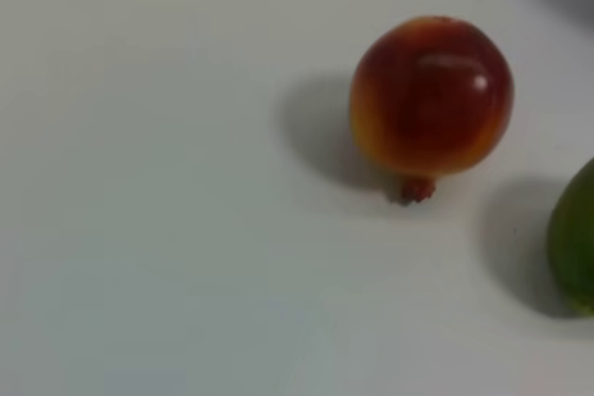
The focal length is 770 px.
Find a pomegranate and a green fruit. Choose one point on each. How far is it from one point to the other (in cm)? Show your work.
Pomegranate: pixel (430, 96), depth ≈ 37.1 cm
Green fruit: pixel (575, 235), depth ≈ 35.8 cm
Difference across the image ≈ 9.1 cm
Depth difference = 37.1 - 35.8 = 1.3 cm
Total distance = √(difference across the image² + depth difference²) = √(9.1² + 1.3²) = 9.2 cm
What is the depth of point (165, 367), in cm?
37.9
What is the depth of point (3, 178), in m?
0.421
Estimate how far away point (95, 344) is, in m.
0.383
